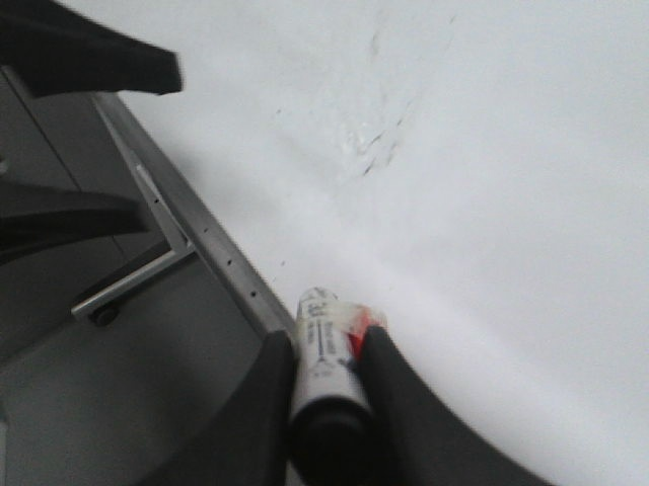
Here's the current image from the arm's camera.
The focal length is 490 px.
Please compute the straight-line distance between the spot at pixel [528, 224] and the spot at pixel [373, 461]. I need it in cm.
14.9 cm.
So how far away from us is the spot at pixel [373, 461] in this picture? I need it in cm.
8.5 cm.
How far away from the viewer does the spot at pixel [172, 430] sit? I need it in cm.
113.2 cm.
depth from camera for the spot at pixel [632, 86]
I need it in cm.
18.6 cm.
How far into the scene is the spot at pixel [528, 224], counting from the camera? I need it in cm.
20.6 cm.
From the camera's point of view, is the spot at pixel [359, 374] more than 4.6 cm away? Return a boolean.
True
